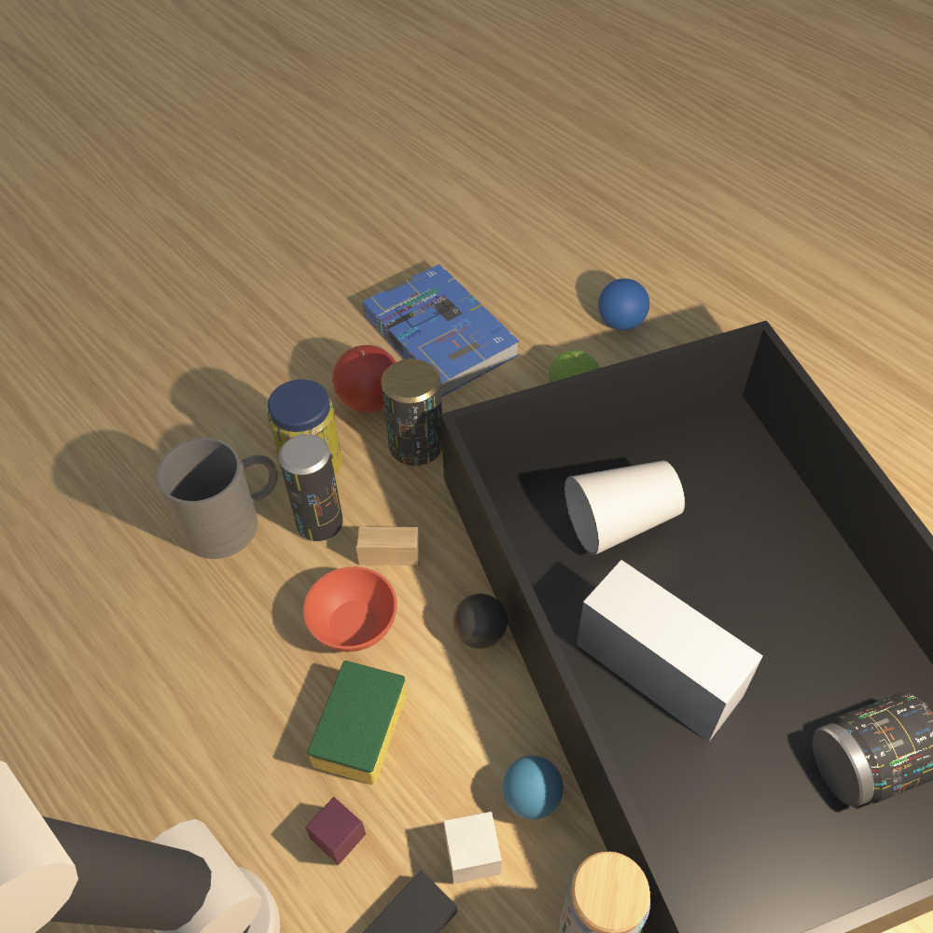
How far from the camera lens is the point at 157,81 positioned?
1701 millimetres

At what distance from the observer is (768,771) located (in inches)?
38.38

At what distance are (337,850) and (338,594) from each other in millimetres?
276

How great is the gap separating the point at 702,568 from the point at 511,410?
27.1 cm

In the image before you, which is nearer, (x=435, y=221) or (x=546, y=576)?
(x=546, y=576)

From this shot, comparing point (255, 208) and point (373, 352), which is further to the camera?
point (255, 208)

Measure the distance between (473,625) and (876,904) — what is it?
428 mm

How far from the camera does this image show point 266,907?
2.873ft

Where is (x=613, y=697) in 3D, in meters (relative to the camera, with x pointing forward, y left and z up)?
(1.022, -0.148, -0.232)

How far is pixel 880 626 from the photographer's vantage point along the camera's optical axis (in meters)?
1.07

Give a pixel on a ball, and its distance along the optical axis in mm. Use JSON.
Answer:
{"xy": [623, 304], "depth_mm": 1286}

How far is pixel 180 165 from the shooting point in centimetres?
156.2

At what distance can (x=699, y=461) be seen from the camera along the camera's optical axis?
1.20 meters

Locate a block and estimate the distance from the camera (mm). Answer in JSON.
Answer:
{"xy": [666, 649], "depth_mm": 954}

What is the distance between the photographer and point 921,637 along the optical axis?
1045 millimetres

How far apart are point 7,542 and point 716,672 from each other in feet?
2.57

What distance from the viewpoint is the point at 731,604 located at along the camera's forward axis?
3.560 ft

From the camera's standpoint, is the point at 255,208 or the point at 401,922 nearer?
the point at 401,922

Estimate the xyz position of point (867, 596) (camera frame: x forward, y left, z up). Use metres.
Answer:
(1.088, -0.429, -0.139)
